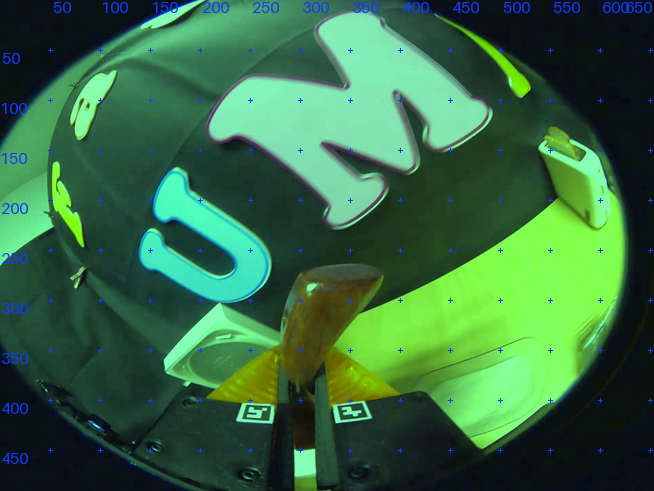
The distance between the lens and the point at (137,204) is 31 cm.
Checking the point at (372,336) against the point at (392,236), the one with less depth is the point at (392,236).
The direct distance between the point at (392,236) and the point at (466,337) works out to 30 cm.
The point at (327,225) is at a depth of 36 cm.
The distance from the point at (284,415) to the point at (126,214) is 49 cm.
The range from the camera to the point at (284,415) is 6 cm.
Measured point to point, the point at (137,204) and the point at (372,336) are 70 cm apart.
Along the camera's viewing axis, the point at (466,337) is 35 cm out.
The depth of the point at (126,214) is 31 cm.
